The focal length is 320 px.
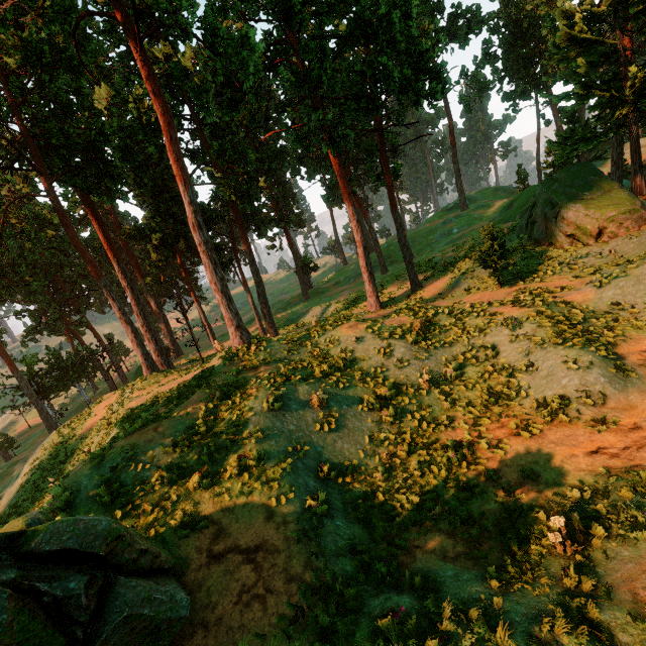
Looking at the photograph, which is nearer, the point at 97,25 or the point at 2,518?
the point at 2,518

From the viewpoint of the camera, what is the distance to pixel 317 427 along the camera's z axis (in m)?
11.0

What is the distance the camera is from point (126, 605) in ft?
16.5

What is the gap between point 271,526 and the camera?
7.75 m

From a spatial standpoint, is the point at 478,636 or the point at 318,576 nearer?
the point at 478,636

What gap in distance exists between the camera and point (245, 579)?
22.0ft

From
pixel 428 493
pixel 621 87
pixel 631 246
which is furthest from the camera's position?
pixel 621 87

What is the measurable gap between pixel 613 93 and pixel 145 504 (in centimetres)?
2833

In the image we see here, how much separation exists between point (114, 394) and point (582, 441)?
112 feet

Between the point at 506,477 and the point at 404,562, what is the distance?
11.4 ft

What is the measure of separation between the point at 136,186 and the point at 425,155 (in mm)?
65200

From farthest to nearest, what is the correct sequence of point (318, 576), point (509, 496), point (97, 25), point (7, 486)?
point (97, 25), point (7, 486), point (509, 496), point (318, 576)

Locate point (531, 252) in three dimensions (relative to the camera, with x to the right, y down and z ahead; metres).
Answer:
(12.57, -4.23, 19.48)

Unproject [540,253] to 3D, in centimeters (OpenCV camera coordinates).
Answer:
(1285, -408, 1908)

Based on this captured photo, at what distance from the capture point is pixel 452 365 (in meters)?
12.5

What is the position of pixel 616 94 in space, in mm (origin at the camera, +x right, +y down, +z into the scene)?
(15816, -12331, 17422)

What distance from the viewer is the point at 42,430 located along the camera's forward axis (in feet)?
172

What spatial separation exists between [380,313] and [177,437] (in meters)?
14.5

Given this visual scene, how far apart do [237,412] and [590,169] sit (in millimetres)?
22513

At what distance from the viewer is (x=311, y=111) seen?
16.0 m

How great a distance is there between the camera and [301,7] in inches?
633

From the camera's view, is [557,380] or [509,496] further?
[557,380]

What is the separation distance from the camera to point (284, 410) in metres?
11.3
